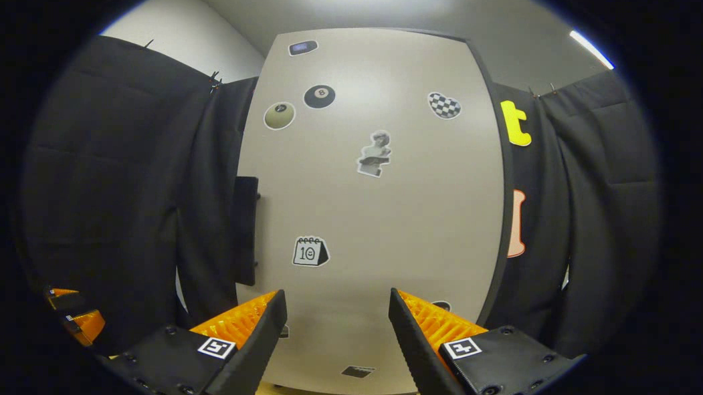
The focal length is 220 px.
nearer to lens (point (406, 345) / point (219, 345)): point (219, 345)
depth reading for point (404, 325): 10.1 centimeters
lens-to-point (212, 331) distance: 6.8 centimeters
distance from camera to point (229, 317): 8.7 centimeters
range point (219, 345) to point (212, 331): 2.2 centimeters
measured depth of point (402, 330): 10.2 centimeters
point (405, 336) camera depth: 9.5 centimeters
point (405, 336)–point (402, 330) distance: 0.6 centimeters
